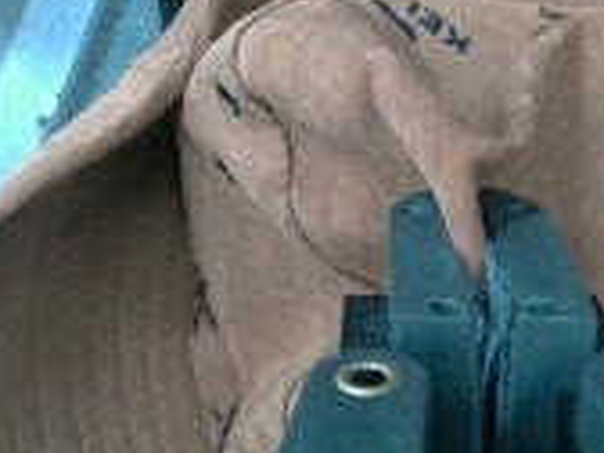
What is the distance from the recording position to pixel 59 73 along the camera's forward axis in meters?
1.577

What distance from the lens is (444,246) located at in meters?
0.097

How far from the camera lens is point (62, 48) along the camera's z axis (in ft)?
5.224

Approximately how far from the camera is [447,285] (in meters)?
0.087

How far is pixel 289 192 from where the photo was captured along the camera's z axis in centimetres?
14.3

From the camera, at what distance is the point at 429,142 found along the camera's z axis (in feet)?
0.355

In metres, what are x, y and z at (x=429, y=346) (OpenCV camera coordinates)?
(0.014, 0.013, 0.082)

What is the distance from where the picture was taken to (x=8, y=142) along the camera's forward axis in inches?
62.18

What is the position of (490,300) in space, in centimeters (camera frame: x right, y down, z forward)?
(2.2, 0.8, 8.9)

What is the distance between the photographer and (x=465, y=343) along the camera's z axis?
0.082 meters

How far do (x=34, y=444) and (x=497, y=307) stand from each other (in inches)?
5.00

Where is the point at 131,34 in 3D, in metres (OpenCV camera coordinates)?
(-0.322, -0.370, 1.519)

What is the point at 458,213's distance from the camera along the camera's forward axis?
10.0 centimetres
